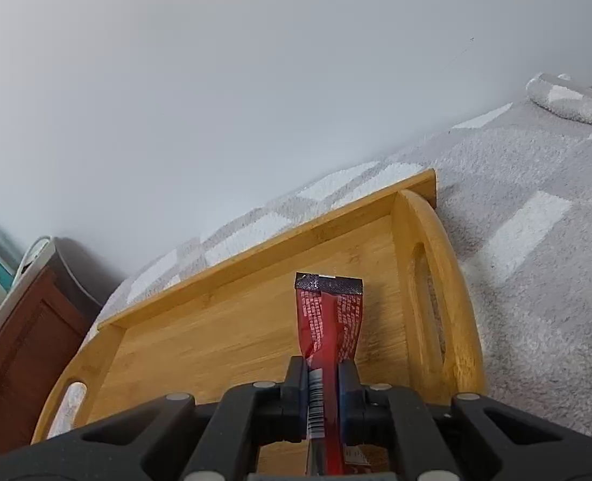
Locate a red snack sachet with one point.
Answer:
(329,320)

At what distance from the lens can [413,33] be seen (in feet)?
1.265

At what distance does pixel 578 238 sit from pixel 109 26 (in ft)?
1.735

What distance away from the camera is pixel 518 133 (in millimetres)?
317

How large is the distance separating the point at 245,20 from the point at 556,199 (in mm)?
363

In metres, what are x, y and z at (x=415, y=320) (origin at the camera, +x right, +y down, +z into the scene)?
(0.060, 0.040, 0.192)

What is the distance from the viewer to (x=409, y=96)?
1.415ft

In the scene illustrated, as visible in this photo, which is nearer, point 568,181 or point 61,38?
point 568,181

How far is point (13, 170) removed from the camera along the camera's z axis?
563 mm

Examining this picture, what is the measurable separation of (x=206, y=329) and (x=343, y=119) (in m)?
0.292

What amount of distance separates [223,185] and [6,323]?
0.391m

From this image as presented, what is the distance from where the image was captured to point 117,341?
385mm

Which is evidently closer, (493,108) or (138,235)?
(493,108)

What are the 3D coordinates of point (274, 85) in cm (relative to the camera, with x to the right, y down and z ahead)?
(-2.7, -18.1, 44.6)

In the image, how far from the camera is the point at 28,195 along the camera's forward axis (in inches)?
23.26

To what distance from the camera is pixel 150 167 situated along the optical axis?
0.533m

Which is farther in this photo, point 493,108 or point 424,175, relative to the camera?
point 493,108

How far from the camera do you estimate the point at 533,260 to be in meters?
0.195
